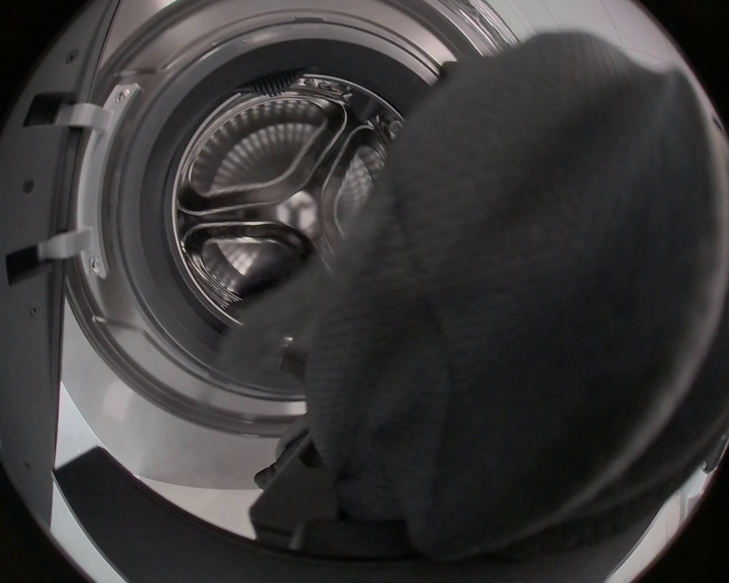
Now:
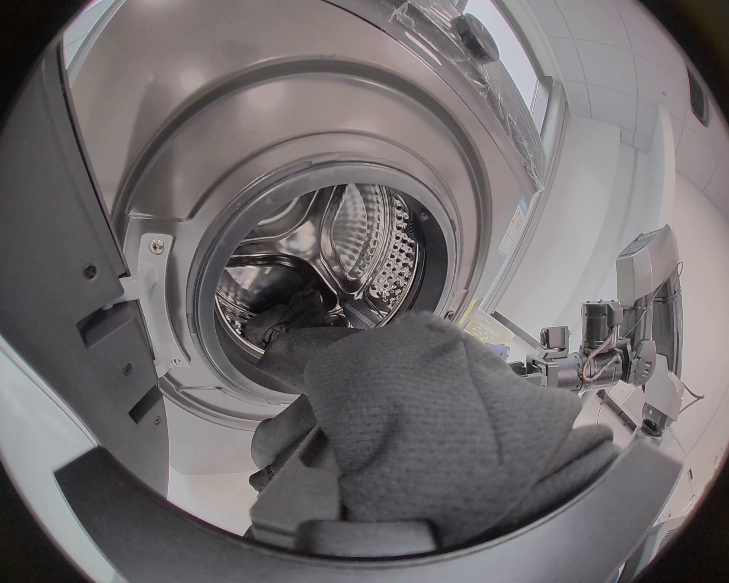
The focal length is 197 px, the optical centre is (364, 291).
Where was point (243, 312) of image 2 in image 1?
[231, 296]
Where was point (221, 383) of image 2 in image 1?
[140, 317]
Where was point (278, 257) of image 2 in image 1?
[274, 230]
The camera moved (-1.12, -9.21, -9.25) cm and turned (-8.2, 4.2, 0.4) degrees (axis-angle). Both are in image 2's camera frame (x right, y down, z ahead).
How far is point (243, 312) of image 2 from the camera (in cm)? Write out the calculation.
Same point in image 1: (231, 296)
Lens distortion: too large to triangulate
Depth: about 44.3 cm
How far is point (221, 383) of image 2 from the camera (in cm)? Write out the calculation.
Same point in image 1: (140, 317)
Lens distortion: too large to triangulate
Depth: about 17.3 cm
